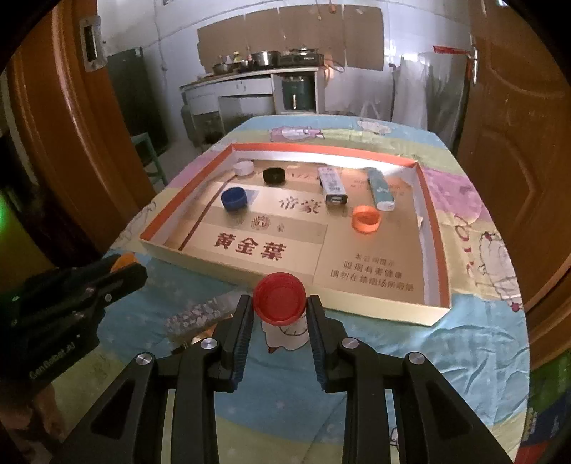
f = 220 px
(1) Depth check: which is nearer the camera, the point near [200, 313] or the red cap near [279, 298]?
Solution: The closer one is the red cap.
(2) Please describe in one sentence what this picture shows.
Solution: The picture shows a shallow, open container holding several small coloured objects on a cloth-covered table, with a black gripper in the foreground and a cluttered room behind.
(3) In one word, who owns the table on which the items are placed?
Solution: Unknown
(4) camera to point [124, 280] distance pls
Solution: 116mm or so.
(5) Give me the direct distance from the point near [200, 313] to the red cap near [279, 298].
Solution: About 79mm.
